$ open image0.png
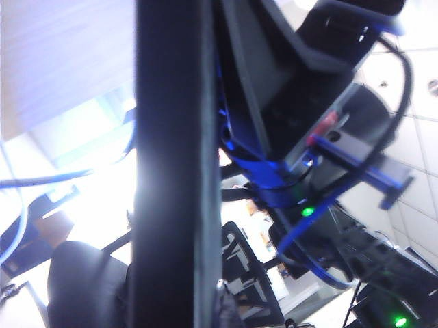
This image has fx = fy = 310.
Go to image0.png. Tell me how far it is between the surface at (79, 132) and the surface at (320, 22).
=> 43.8 cm.
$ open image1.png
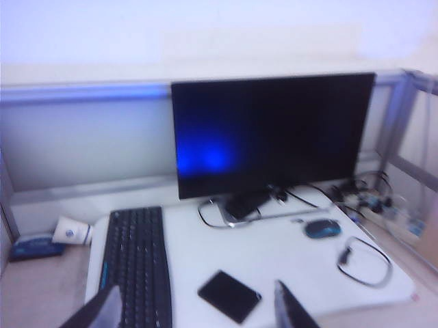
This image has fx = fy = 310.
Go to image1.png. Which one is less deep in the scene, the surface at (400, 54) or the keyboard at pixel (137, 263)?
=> The keyboard at pixel (137, 263).
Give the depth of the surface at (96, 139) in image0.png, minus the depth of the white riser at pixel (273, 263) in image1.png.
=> -24.6 cm.
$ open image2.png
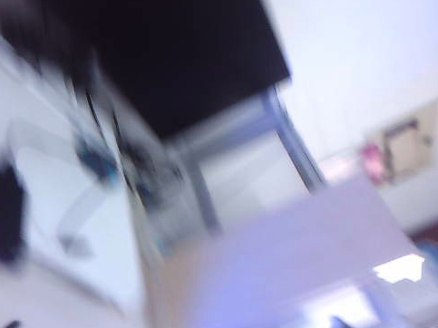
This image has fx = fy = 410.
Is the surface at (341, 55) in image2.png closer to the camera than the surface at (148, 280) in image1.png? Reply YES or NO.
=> NO.
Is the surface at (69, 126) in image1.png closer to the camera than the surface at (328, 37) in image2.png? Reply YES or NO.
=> YES.
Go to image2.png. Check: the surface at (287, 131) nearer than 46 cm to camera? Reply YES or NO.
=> NO.
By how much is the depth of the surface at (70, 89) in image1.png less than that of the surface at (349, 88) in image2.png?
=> 42.8 cm.
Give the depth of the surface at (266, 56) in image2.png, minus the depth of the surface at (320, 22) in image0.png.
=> 64.2 cm.
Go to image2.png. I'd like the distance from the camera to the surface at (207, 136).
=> 113.0 cm.
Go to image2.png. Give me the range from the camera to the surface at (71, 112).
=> 74.5 cm.
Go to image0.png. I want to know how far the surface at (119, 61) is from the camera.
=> 38.5 cm.
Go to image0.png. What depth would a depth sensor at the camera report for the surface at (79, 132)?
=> 50.7 cm.
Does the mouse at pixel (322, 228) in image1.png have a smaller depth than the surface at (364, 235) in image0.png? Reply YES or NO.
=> NO.
